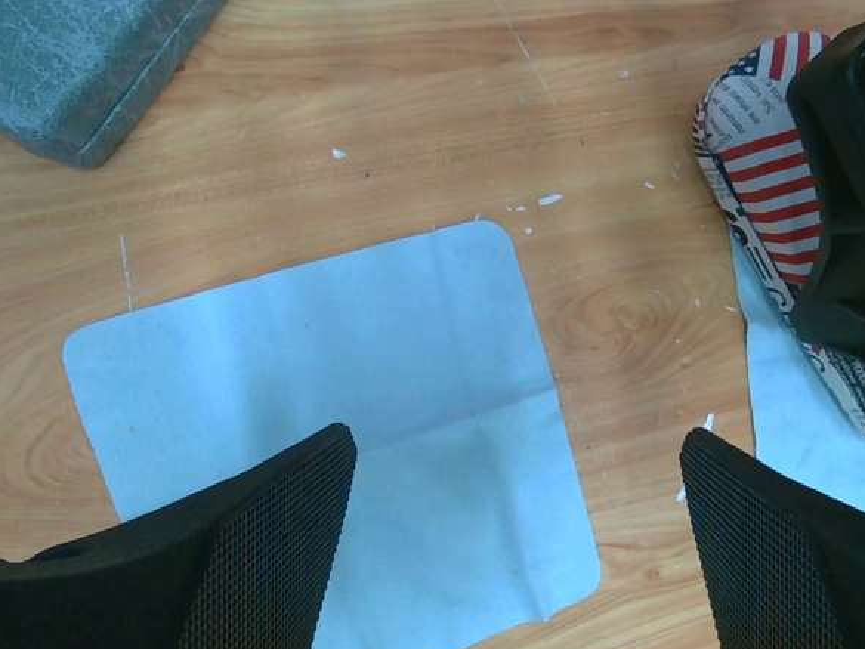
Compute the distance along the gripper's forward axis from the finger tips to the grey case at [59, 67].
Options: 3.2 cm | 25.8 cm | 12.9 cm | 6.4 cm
6.4 cm
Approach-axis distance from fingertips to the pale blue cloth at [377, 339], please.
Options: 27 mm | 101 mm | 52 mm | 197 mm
52 mm
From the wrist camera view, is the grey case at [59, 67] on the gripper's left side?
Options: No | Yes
Yes
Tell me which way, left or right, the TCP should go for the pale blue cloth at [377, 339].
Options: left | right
left
